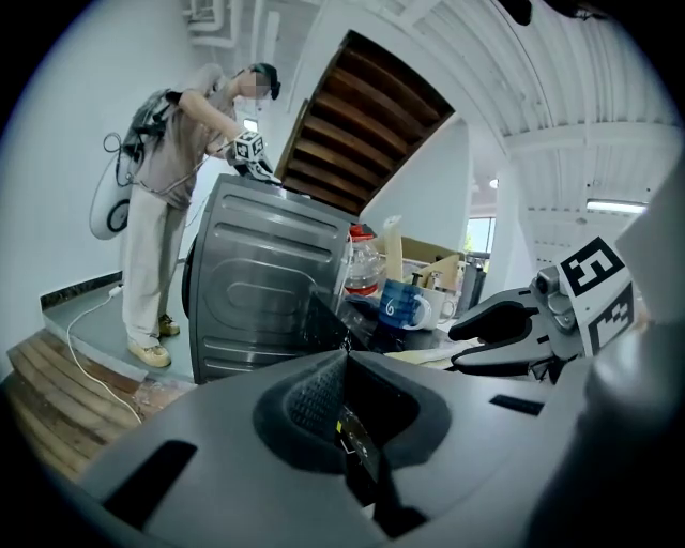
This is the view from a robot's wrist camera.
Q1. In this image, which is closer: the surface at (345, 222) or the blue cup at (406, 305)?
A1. blue cup at (406, 305)

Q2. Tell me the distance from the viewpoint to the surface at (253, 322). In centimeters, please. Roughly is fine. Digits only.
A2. 52

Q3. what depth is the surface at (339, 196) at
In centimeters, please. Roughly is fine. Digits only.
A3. 223

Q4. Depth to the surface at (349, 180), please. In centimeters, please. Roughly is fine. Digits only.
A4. 201

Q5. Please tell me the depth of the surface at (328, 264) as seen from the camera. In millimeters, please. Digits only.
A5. 603

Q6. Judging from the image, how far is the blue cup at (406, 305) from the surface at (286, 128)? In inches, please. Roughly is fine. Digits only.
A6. 106

